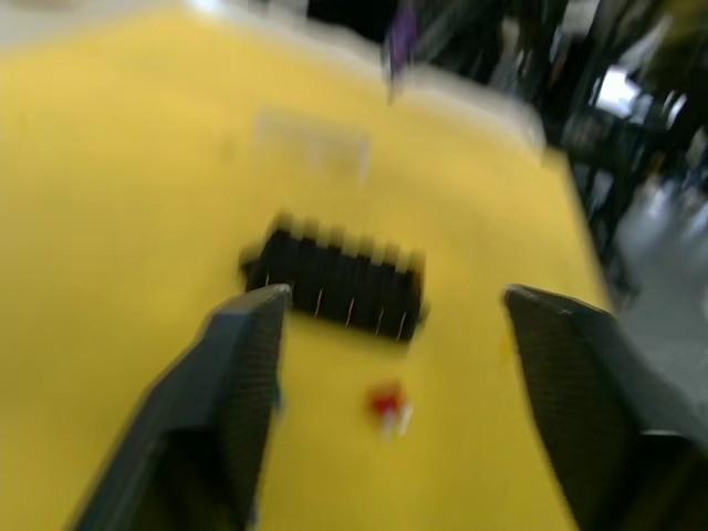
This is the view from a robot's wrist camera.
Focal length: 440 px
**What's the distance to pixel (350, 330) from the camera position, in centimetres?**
About 24.1 centimetres.

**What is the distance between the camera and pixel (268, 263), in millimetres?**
Depth: 229 millimetres.

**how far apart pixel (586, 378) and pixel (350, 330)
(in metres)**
About 0.181 metres, straight-line.

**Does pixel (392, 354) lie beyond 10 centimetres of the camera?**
yes

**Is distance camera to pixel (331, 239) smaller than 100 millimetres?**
no

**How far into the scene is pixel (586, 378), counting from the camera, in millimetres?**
I'd say 65 millimetres.

